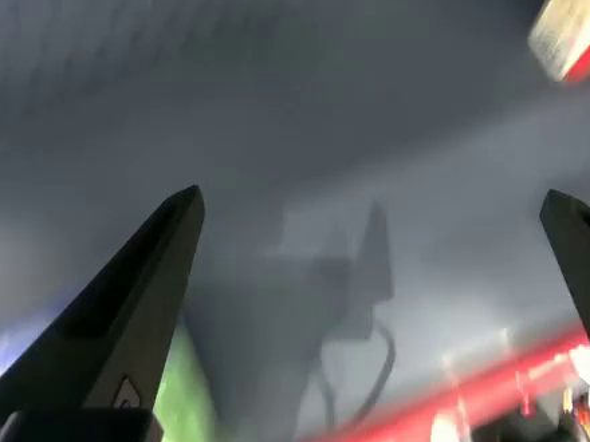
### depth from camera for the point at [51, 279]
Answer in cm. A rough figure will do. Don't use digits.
Twenty-nine centimetres.

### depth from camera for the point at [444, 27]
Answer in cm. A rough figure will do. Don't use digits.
Thirty centimetres.

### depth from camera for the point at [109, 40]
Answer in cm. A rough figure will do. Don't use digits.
Thirty centimetres.

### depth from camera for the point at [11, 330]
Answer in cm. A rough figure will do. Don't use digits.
Twenty-nine centimetres.

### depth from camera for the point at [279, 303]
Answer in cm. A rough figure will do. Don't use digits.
Twenty-seven centimetres.

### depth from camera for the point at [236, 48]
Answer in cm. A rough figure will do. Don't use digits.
Thirty-two centimetres.

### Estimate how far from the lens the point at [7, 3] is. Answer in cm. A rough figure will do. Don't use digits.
Twenty-six centimetres.

